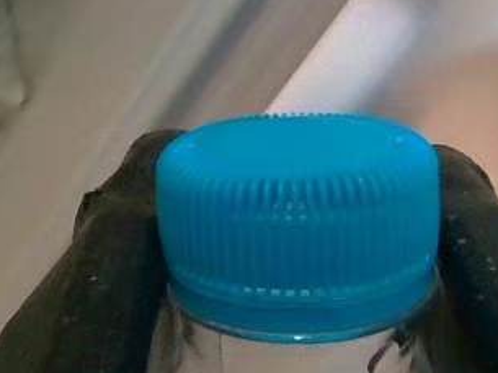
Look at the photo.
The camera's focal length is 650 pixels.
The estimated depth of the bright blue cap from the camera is 62mm.
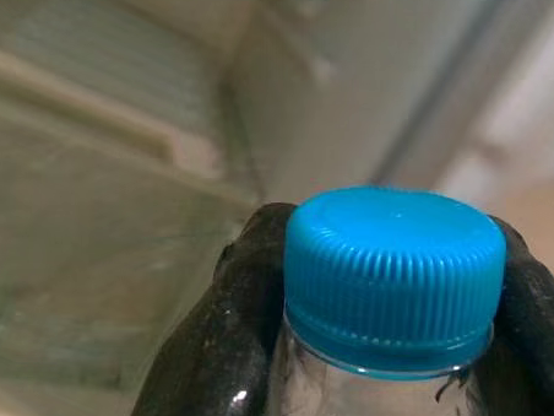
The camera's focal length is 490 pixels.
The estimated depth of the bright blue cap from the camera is 59mm.
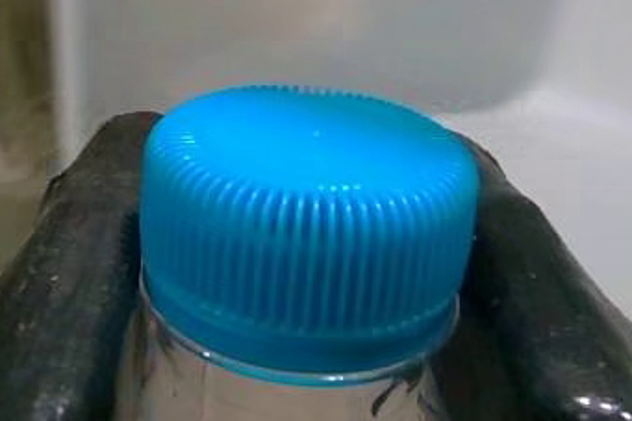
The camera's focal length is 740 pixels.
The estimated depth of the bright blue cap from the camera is 58mm.
